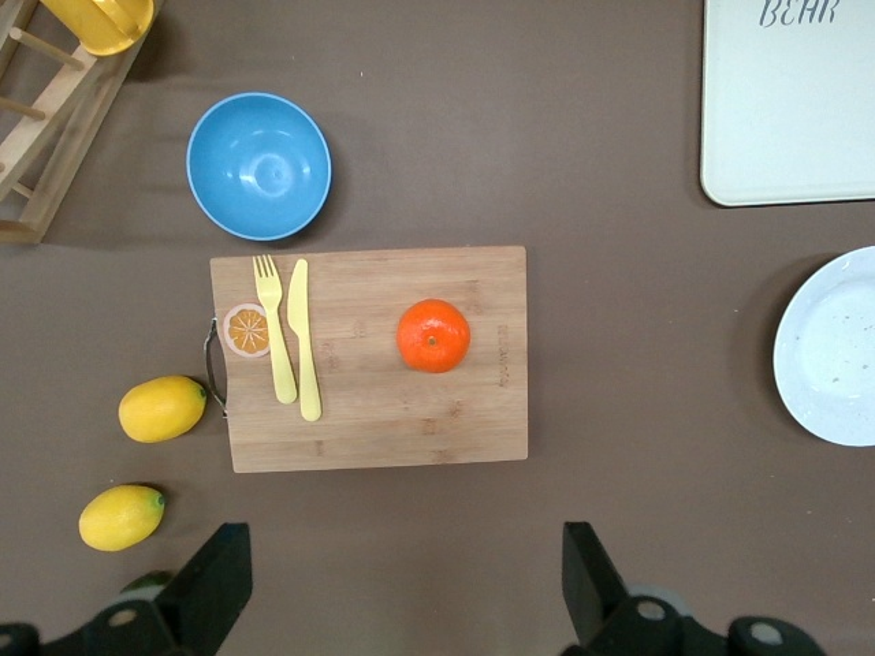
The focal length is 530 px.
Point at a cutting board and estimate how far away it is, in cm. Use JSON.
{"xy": [390, 416], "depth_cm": 58.0}
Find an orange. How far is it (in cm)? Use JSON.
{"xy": [432, 335], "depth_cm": 50.9}
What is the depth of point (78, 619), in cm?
62.1
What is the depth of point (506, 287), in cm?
56.2
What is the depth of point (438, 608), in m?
0.634
